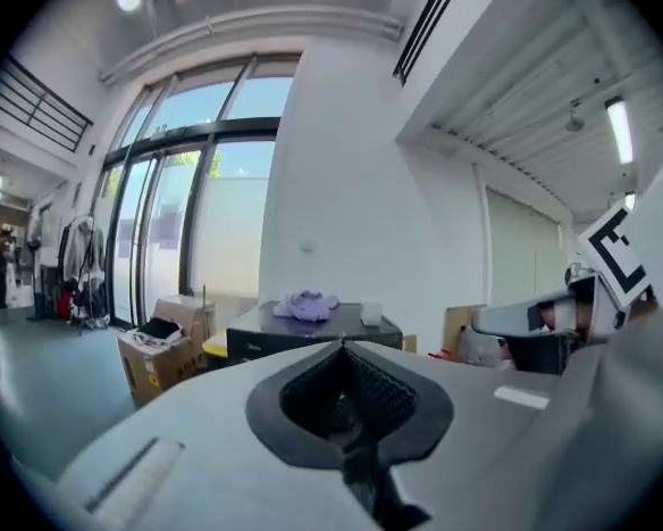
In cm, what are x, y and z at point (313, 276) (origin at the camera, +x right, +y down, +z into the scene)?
(-13.7, 8.9, 132.9)

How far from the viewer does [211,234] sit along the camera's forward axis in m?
1.54

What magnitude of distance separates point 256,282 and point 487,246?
8.086ft

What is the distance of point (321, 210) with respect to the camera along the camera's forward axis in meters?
1.34

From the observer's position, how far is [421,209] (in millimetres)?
1418

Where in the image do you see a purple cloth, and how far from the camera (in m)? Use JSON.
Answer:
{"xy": [307, 306], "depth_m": 0.674}

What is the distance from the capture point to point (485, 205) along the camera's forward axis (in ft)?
4.89

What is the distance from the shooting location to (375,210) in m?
1.37

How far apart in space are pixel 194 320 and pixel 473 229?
2.72m

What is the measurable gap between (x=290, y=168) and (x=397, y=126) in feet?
3.98

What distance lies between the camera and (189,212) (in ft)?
4.85

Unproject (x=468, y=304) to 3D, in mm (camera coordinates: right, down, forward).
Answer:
(1407, 412, 1459)

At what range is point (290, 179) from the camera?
1315 mm

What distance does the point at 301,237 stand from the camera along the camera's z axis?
1324 mm

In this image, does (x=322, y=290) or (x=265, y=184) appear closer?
(x=322, y=290)

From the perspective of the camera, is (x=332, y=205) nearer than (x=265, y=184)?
Yes

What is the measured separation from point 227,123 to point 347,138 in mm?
1426
